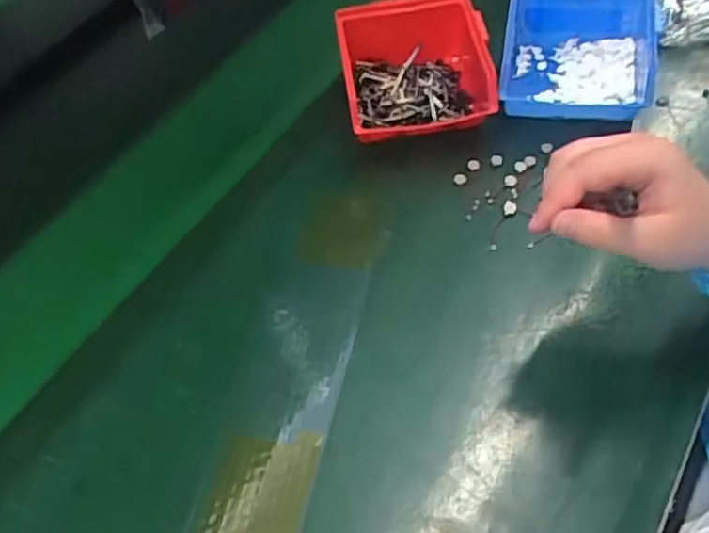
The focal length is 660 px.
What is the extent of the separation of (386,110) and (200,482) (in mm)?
345

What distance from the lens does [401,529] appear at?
0.39 meters

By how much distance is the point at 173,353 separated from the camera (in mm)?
477

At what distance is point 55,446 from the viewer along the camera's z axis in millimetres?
442

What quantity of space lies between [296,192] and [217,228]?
0.07m

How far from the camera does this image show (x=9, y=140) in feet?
2.12

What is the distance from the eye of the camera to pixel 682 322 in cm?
43.1

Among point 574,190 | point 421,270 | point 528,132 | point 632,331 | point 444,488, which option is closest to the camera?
point 574,190

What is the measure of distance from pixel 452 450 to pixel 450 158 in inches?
9.77

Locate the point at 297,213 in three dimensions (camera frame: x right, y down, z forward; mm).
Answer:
(-46, -43, 531)

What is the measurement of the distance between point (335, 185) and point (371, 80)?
12.7 cm

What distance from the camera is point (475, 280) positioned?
0.48 meters

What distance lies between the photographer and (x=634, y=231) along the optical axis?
1.091 ft

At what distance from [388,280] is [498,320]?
85 mm

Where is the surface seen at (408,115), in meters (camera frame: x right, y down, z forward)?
(0.048, -0.133, 0.581)

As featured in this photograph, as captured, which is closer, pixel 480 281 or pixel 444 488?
pixel 444 488

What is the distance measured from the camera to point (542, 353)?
44.4 cm

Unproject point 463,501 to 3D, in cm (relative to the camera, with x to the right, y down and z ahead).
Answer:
(6.4, 13.9, 38.8)

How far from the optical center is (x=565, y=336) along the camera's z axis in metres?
0.45

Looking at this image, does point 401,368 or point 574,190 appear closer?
point 574,190

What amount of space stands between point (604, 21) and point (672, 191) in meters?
0.31

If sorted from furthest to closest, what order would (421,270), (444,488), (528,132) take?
1. (528,132)
2. (421,270)
3. (444,488)

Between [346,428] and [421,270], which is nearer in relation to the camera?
[346,428]
